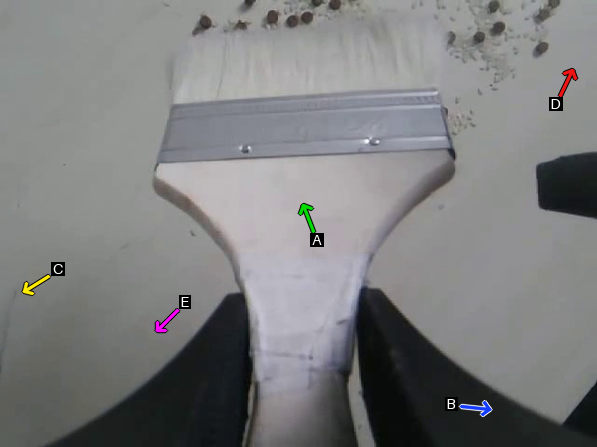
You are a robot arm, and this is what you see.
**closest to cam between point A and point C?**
Point A is the nearer one.

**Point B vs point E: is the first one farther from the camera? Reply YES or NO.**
NO.

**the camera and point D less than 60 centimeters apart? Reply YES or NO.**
YES.

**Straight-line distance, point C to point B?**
Looks like 31.2 centimeters.

